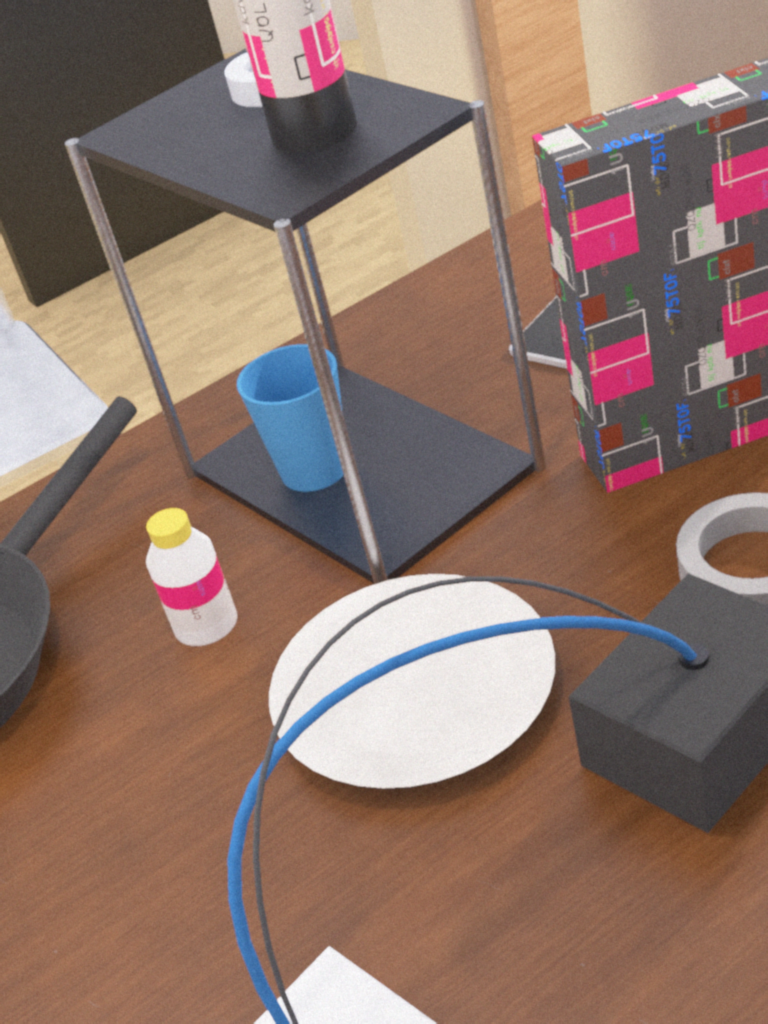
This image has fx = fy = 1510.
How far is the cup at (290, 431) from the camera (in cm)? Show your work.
Real size ~ 11.7 cm
Endpoints: (268, 352), (307, 490)
Size in pixels = sqrt((307 - 268)**2 + (490 - 352)**2) = 143 px
Depth = focal length * real size / size in pixels = 1510 * 11.7 / 143 = 123.5 cm
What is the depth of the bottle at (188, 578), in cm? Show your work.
Real size ~ 10.9 cm
Endpoints: (163, 511), (212, 642)
Size in pixels = sqrt((212 - 163)**2 + (642 - 511)**2) = 140 px
Depth = focal length * real size / size in pixels = 1510 * 10.9 / 140 = 117.6 cm
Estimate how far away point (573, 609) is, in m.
1.078
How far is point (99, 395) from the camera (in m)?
3.201
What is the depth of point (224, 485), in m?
1.261
